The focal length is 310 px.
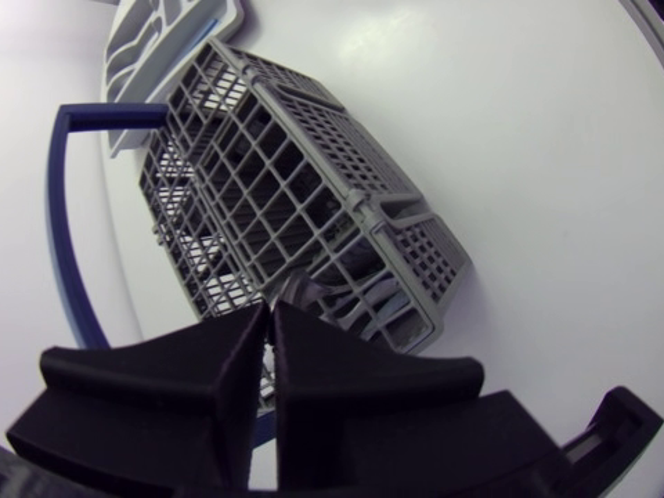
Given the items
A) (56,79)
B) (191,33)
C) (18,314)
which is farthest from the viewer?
(56,79)

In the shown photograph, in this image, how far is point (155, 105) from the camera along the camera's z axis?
0.182 meters

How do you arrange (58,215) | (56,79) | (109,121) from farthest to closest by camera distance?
(56,79), (109,121), (58,215)

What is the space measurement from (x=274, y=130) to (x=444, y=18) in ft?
0.573

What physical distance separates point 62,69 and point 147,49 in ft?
1.546

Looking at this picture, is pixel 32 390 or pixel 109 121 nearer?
pixel 109 121

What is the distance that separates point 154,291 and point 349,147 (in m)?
0.482

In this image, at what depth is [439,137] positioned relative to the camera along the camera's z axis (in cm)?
21.3

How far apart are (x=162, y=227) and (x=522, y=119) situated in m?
0.279

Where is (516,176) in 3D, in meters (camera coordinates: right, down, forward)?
(0.131, -0.046, 0.187)

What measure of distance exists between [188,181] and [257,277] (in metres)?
0.083

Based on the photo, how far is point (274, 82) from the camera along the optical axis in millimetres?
170

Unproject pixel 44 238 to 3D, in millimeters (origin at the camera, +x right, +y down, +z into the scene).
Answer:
(-602, -9, 459)

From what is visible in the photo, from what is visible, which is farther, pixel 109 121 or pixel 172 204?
pixel 172 204

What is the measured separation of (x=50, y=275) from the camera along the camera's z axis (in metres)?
0.452

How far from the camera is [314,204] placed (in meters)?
0.138

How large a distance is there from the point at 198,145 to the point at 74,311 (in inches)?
5.10

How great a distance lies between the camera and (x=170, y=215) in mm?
207

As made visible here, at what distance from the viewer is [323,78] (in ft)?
0.832

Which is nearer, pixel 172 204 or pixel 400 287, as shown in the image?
pixel 400 287

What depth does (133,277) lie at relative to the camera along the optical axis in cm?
55.2

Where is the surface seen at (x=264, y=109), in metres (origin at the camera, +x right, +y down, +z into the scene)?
(-0.033, -0.072, 0.149)

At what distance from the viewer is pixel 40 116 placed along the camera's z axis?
1.580 feet
